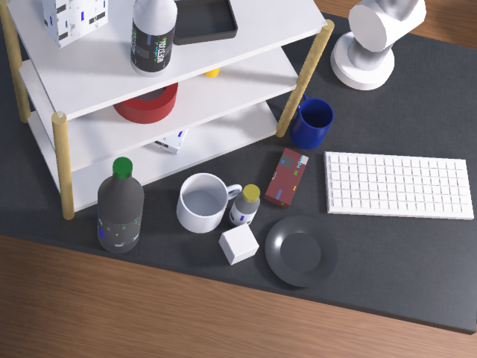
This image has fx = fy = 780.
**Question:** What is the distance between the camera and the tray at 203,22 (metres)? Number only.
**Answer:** 1.21

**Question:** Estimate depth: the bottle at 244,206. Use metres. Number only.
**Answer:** 1.40

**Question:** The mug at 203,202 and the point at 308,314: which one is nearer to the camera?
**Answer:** mug at 203,202

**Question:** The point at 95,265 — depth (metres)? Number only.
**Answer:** 2.33

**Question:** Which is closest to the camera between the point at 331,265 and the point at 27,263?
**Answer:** point at 331,265

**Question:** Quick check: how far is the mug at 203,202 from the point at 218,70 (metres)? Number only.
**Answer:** 0.27

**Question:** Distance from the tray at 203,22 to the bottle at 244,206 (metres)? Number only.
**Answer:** 0.35

